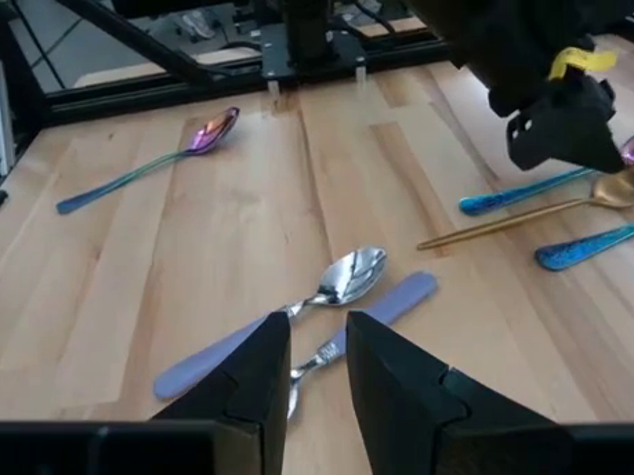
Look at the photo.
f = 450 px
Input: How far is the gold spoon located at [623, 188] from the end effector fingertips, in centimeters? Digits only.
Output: 32.3
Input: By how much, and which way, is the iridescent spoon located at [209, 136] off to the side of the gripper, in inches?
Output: 3.4 left
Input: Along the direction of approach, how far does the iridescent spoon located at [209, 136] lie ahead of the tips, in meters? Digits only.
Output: 0.383
